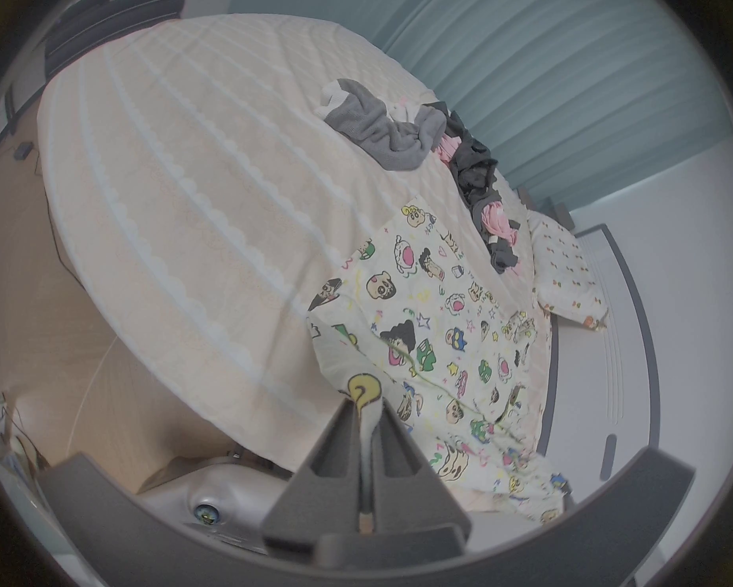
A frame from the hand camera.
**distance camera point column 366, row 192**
290 millimeters

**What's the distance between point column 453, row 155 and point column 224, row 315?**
621 millimeters

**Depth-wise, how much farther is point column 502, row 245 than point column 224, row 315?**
313 millimeters

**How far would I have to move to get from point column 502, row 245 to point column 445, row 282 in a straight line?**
284 millimeters

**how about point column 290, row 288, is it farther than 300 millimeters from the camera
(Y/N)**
N

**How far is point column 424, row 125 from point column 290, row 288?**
468 millimeters

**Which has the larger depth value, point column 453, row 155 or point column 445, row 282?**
point column 453, row 155

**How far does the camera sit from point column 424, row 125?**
379 millimeters

